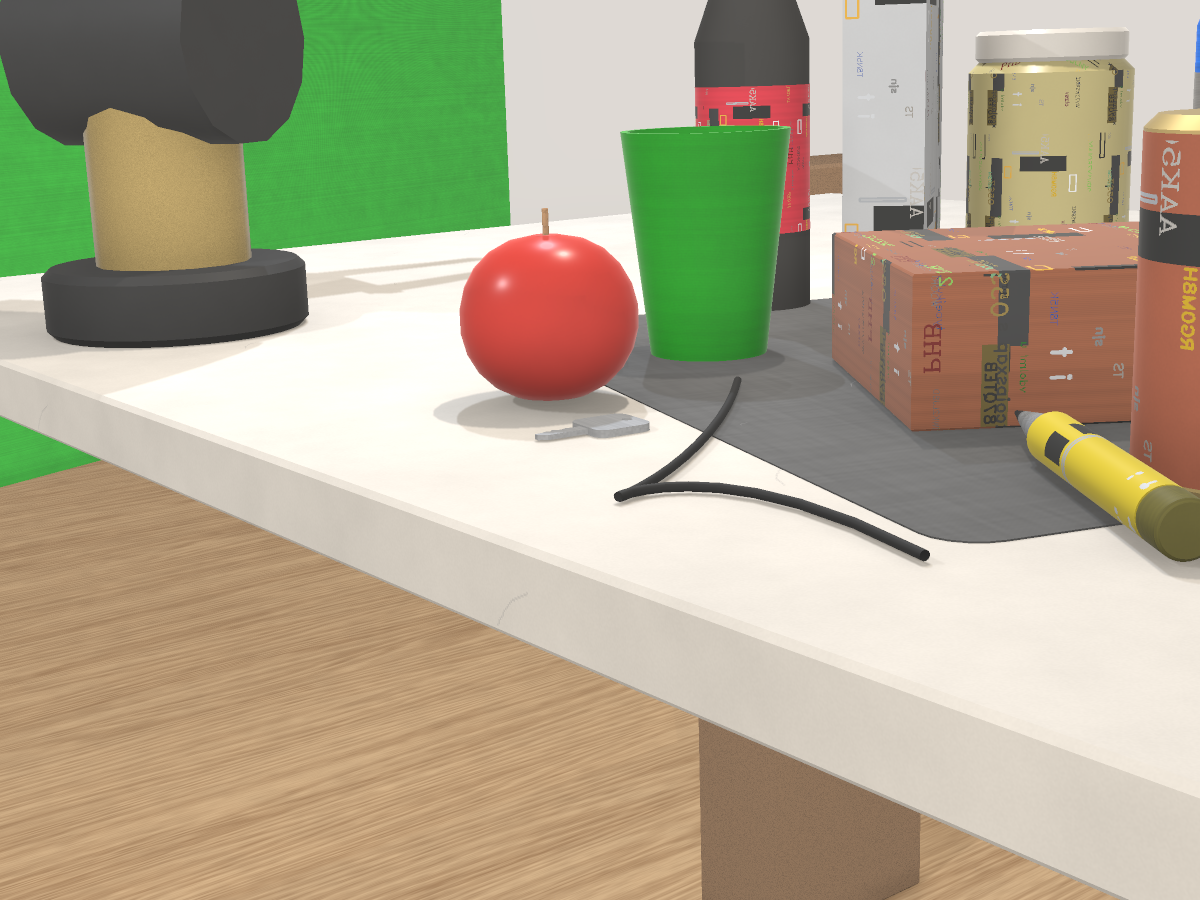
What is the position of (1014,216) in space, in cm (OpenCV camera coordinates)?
(20.2, -11.4, 81.5)

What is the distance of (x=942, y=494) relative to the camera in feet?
1.643

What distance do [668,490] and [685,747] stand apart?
2207 millimetres

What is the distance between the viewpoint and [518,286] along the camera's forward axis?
62.3 cm

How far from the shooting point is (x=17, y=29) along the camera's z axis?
82.1cm

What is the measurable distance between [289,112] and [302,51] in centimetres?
3.4

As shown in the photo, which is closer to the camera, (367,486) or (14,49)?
(367,486)

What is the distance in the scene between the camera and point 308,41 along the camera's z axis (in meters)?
5.338

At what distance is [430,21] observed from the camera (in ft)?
19.146

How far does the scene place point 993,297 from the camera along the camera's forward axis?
57.5cm

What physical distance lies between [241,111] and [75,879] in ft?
5.693

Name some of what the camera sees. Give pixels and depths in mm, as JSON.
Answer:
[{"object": "marker", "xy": [1117, 482], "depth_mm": 455}, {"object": "jar", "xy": [1049, 127], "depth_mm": 799}]

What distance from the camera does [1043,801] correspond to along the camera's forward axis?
1.078 feet

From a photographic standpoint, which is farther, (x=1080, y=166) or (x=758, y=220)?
(x=1080, y=166)

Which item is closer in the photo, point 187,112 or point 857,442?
point 857,442

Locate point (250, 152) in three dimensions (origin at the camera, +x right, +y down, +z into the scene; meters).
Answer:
(-1.083, -0.922, 5.172)

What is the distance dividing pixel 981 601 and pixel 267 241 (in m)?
5.048

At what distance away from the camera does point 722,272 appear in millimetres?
719
